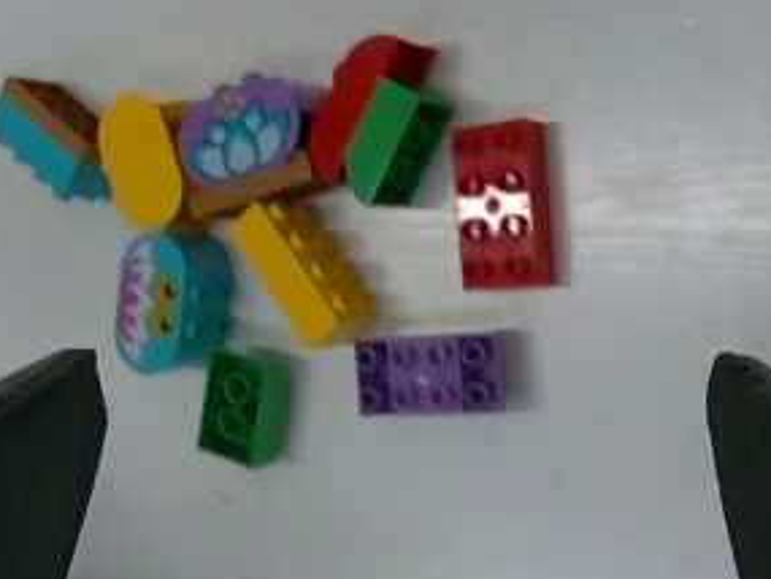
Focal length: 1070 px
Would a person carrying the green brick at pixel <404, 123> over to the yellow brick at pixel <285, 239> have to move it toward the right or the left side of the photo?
left
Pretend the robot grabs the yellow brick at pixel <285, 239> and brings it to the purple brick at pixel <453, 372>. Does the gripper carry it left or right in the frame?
right
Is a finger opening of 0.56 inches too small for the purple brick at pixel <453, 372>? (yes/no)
yes
